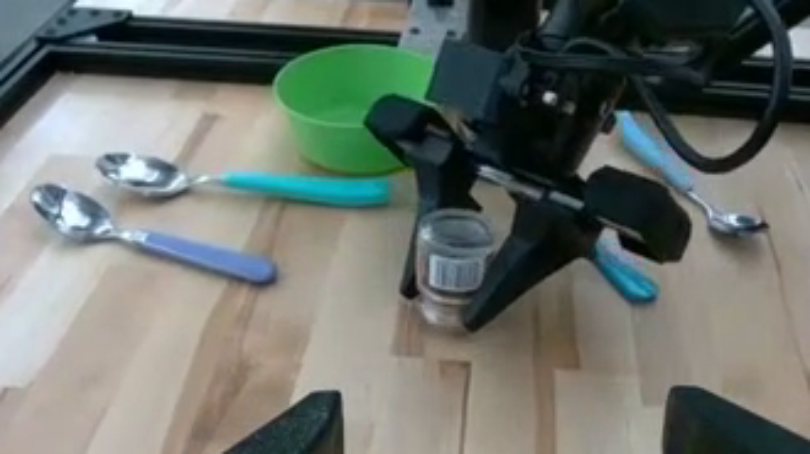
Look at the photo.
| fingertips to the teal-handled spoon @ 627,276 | 15 inches |
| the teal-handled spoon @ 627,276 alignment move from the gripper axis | 4 inches to the right and 4 inches down |
